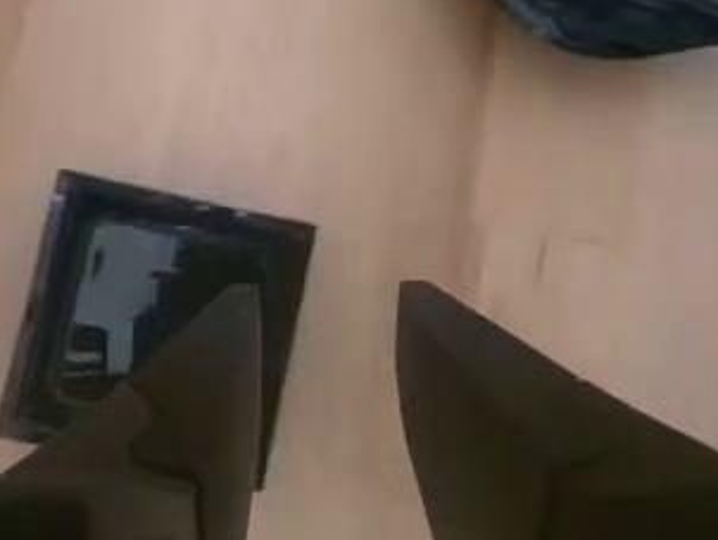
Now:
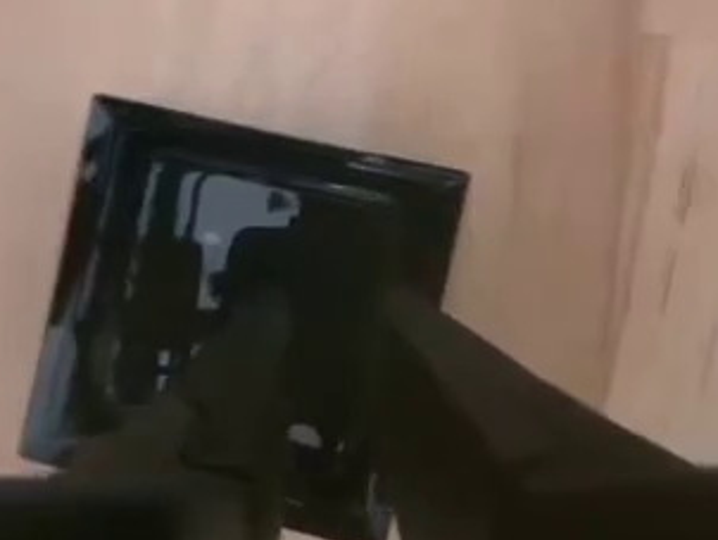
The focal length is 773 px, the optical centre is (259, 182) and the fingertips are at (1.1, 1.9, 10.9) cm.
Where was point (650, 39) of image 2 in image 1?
[474, 225]
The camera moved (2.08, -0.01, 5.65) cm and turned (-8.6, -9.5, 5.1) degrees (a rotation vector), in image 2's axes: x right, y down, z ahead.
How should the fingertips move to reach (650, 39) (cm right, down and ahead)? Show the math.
Match in image 1: (474, 225)
Lens distortion: small
Without the rotation = (474, 225) rotated by (8.6, 9.5, -5.1) degrees = (620, 81)
Disparity in y = 81 − 39 = 42 px
Pixels from centre = 81 − 182 = -101 px
Depth = (focal length × move down − pixels from centre × move ahead) ÷ disparity = (773 × (-0.01) − (-101) × 5.65) ÷ 42 = (-7.73 − (-570.65)) ÷ 42 = 562.92 ÷ 42 = 13.4 cm
Right of the camera = (x − centre x) × depth ÷ focal length = (650 − 259) × 13.4 ÷ 773 = 6.8 cm
Down from the camera = (y − centre y) × depth ÷ focal length = (39 − 182) × 13.4 ÷ 773 = -2.5 cm
From the fingertips = (right, down, depth) − fingertips = (6.8, -2.5, 13.4) − (1.1, 1.9, 10.9) = (5.7, -4.4, 2.5) cm
Would the fingertips close on that exact spot? no
